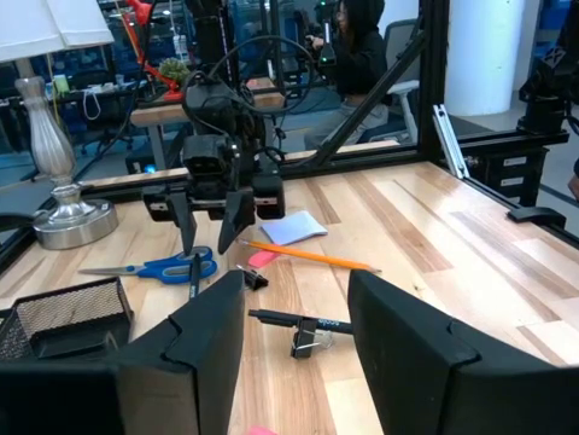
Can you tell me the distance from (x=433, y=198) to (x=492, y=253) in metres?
0.17

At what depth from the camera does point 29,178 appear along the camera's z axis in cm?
370.8

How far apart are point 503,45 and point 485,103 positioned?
547mm

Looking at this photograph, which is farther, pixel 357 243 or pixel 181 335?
pixel 357 243

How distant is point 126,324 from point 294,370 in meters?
0.18

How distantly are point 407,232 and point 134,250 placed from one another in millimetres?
382

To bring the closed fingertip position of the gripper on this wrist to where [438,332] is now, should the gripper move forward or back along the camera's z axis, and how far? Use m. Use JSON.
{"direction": "back", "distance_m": 0.040}

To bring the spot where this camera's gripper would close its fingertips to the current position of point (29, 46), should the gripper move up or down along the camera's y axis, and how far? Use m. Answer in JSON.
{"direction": "up", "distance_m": 0.214}

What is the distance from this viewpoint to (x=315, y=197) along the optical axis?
2.203 feet

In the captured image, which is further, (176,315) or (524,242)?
(524,242)

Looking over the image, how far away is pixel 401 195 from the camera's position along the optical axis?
2.135 feet

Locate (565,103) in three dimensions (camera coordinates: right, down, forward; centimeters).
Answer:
(51.9, -21.5, 76.9)

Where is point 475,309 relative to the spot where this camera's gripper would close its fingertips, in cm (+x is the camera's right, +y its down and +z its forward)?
(17.4, 6.8, 27.1)

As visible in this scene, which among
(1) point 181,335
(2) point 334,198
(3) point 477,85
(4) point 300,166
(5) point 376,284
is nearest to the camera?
(1) point 181,335

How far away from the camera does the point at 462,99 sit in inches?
163.61

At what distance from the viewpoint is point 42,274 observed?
1.669 feet

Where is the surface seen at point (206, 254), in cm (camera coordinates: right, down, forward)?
(-10.6, 4.7, 49.5)

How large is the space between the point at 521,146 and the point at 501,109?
153.06 inches

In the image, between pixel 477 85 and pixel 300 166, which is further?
pixel 477 85

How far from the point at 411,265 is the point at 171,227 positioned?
362 mm

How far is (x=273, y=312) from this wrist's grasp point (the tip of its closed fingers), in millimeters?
257

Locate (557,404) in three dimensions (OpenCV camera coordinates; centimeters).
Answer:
(2.7, 1.9, 4.1)

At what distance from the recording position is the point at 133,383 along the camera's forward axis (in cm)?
3.7

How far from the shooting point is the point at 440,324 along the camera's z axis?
0.240 ft

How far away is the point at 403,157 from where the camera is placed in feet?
2.57

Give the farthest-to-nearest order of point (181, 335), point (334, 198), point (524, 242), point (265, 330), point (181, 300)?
point (334, 198) > point (524, 242) > point (181, 300) > point (265, 330) > point (181, 335)

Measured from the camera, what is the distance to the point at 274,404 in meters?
0.30
